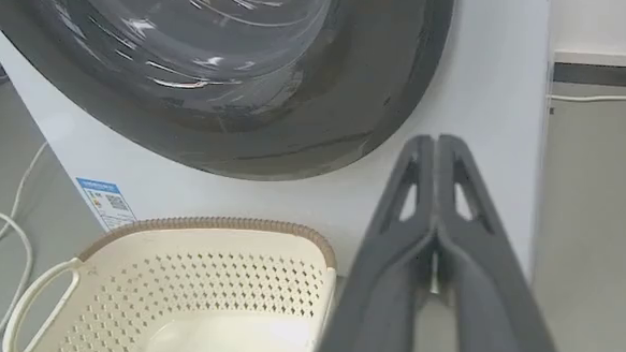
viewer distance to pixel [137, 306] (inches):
28
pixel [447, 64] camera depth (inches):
16
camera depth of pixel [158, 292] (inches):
28
